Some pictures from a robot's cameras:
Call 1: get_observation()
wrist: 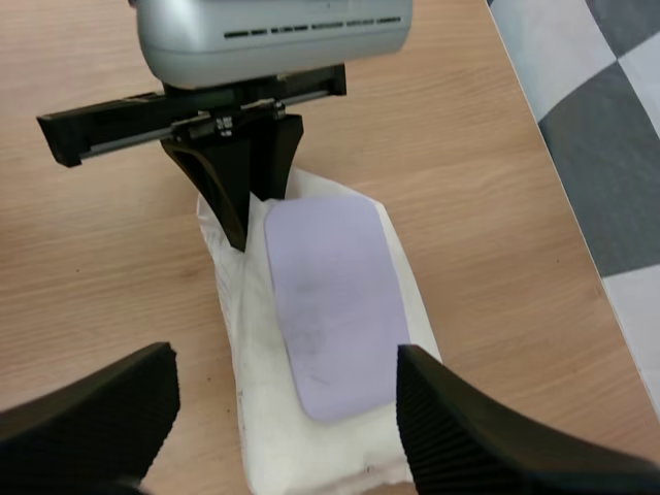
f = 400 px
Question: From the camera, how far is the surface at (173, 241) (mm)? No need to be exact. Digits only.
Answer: 274

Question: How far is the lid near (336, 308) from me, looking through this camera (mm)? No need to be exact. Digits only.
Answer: 211

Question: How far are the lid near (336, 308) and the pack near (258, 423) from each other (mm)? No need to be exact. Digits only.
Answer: 67

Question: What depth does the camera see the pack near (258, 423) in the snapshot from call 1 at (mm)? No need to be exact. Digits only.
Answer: 190

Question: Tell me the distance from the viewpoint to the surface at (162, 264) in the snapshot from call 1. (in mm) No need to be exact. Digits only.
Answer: 268

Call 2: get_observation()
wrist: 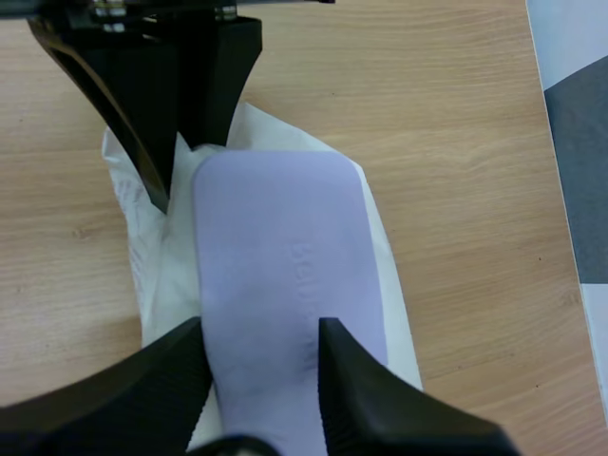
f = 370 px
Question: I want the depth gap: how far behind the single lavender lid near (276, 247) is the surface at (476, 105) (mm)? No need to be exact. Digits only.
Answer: 137

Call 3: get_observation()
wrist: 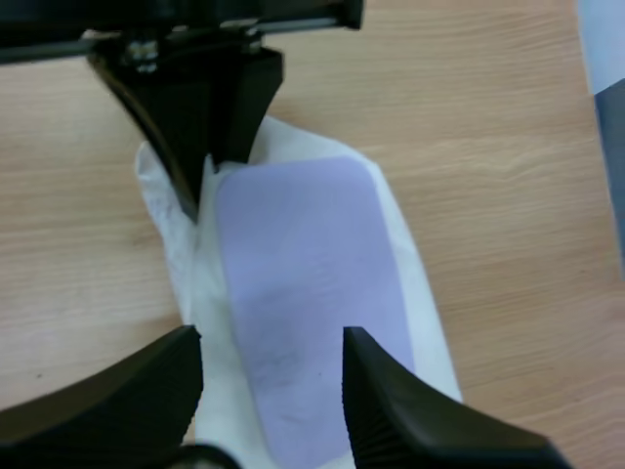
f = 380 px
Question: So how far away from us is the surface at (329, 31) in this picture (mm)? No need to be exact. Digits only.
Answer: 237

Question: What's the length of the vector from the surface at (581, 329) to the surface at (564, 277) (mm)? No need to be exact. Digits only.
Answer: 39

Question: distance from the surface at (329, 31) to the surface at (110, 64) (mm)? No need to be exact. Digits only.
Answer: 162

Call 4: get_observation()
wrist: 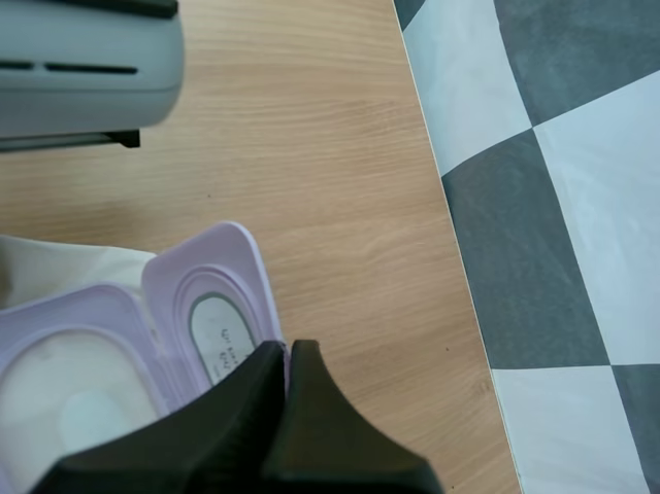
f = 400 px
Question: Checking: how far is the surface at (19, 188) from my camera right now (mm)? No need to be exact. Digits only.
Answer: 178

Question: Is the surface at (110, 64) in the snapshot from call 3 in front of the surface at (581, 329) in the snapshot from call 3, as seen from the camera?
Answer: Yes.

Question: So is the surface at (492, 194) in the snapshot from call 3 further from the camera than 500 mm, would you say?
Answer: No.

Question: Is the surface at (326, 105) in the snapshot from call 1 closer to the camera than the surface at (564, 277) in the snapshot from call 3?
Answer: No.

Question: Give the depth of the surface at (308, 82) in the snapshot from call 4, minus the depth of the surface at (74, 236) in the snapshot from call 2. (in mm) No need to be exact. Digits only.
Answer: 65

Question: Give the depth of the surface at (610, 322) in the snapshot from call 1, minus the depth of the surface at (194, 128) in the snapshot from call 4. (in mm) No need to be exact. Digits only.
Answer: 119

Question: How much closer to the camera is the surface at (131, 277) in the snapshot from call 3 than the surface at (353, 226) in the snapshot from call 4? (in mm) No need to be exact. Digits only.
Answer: 42

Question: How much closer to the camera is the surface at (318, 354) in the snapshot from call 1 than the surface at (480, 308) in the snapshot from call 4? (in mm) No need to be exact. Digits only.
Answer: 71

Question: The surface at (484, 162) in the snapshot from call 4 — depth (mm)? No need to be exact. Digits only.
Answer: 292

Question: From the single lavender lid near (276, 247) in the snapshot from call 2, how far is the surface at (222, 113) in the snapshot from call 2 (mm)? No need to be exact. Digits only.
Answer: 55

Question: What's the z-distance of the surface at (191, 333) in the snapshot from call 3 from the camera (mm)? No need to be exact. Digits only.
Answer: 126

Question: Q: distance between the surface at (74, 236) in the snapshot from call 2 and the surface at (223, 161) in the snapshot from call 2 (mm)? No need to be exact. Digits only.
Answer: 100

